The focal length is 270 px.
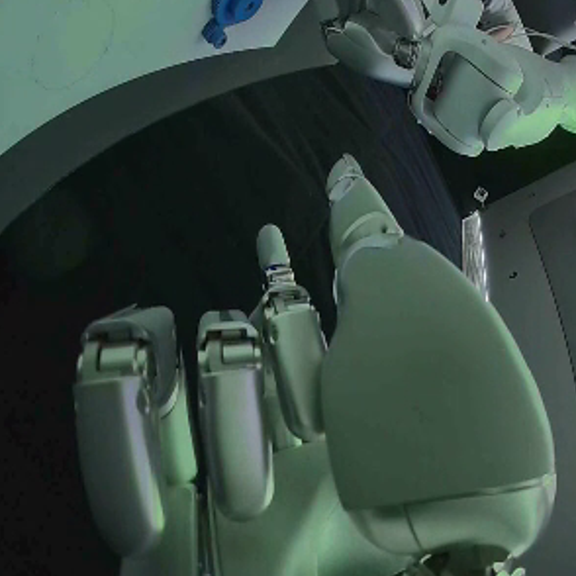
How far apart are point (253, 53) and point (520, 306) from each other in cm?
203.0

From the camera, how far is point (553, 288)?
3.981 feet

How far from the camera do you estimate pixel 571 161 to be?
5.200 feet

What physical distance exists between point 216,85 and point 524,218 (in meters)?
2.746

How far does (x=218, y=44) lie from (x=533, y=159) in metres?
3.231

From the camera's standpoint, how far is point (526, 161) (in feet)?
6.265

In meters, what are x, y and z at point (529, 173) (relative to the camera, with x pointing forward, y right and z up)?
(1.933, 2.554, 1.025)

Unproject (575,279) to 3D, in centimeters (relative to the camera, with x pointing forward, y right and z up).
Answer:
(109.4, 194.4, 4.6)

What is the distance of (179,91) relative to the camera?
11.49 inches

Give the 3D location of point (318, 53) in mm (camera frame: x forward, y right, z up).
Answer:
(524, 52, 439)

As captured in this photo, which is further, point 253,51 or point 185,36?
point 253,51

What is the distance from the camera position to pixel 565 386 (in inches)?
34.17

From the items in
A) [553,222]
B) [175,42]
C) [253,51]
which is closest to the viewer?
[175,42]

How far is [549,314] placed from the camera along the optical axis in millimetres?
1159

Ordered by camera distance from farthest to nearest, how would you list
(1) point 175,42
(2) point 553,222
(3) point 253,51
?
(2) point 553,222 → (3) point 253,51 → (1) point 175,42

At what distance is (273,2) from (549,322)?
1.962m

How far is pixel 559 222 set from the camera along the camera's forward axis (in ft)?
4.644

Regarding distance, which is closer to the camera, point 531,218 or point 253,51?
point 253,51

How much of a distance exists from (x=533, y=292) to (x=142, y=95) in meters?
2.211

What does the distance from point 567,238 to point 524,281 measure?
1.721ft

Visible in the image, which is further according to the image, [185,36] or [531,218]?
[531,218]

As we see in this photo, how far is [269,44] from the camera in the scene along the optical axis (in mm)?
335

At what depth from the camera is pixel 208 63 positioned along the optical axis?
0.290m
